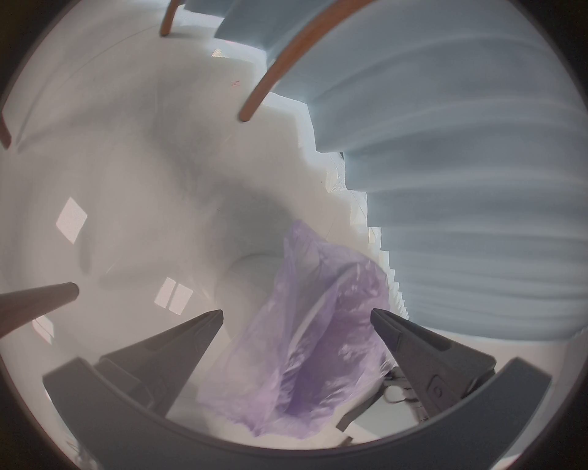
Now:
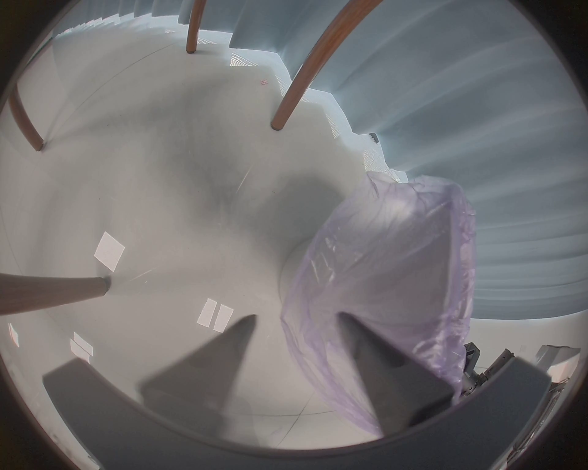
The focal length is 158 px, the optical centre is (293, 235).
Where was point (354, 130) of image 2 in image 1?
[317, 148]
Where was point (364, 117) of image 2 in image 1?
[330, 137]
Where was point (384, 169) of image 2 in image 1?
[342, 190]
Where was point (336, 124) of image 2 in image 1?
[302, 138]
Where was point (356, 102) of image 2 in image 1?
[327, 120]
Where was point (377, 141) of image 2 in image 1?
[342, 159]
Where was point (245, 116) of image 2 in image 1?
[204, 124]
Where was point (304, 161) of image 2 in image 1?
[256, 177]
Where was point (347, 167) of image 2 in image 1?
[302, 185]
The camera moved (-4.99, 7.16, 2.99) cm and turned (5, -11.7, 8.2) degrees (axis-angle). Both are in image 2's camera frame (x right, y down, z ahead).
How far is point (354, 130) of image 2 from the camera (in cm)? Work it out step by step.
Same point in image 1: (317, 148)
Lens distortion: too large to triangulate
Estimated depth: about 37.0 cm
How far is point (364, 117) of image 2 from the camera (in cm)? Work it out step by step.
Same point in image 1: (330, 137)
Lens distortion: too large to triangulate
Estimated depth: about 32.6 cm
